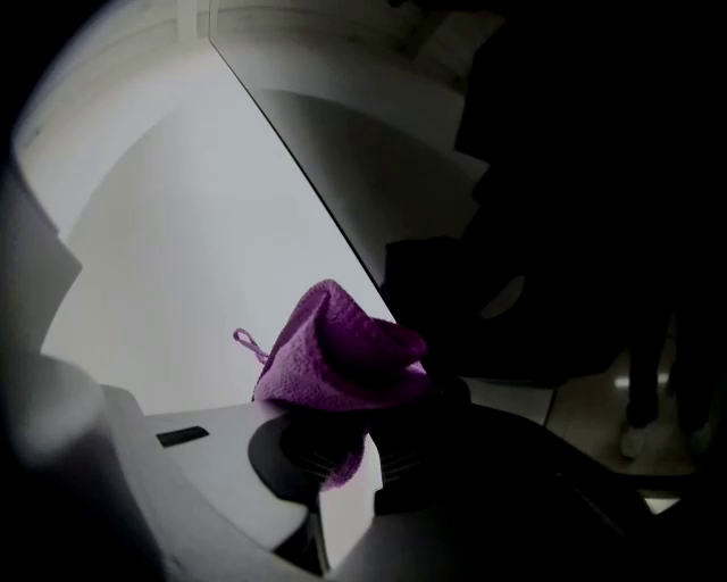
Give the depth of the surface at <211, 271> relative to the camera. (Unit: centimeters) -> 16.3 centimeters
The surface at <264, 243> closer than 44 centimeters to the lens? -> yep
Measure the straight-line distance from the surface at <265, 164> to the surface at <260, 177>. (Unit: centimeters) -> 2.6 centimeters
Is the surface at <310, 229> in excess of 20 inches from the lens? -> nope
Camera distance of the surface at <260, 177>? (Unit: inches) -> 7.4 inches
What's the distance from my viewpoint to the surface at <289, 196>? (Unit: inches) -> 7.6 inches
